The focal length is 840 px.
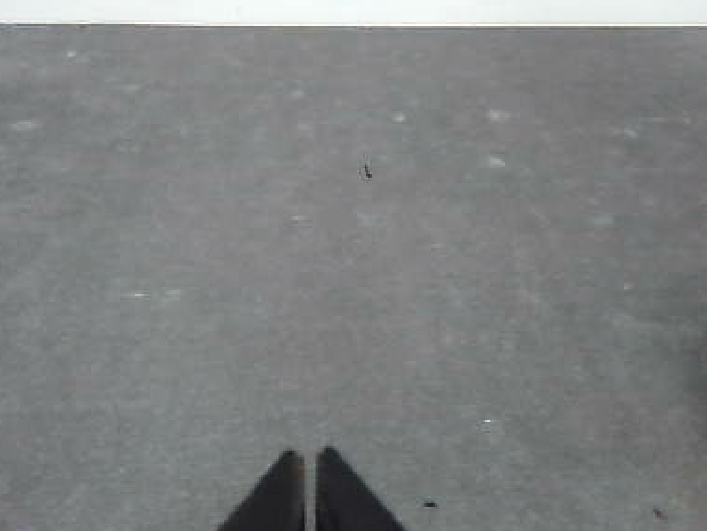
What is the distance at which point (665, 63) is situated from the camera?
648 mm

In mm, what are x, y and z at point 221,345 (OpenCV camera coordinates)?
(-53, 32, 336)

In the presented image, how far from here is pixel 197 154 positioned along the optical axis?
0.486 metres

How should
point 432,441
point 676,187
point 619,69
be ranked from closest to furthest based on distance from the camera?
point 432,441 → point 676,187 → point 619,69

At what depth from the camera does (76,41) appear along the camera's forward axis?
650 millimetres

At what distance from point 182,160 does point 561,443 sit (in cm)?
27.6

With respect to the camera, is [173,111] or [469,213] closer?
[469,213]

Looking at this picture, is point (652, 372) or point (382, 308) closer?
point (652, 372)

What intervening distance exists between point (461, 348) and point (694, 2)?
512 mm

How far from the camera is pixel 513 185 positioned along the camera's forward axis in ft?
1.534

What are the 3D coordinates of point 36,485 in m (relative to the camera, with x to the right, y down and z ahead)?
(-0.103, 0.072, 0.269)

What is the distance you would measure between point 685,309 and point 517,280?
71 mm

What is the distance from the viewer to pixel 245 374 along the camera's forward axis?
32.1cm

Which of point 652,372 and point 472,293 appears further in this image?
point 472,293

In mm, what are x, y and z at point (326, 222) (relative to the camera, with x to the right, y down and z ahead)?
(-14, -22, 424)

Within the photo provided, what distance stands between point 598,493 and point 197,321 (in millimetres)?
169

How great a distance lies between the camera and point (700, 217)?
1.459 ft

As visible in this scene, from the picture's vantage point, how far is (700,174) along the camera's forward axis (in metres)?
0.488

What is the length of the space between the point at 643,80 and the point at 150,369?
447mm

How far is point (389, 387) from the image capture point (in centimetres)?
31.9

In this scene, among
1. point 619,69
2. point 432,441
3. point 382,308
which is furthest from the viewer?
point 619,69

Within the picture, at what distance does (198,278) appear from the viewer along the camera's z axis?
14.80 inches

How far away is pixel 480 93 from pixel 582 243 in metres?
0.201
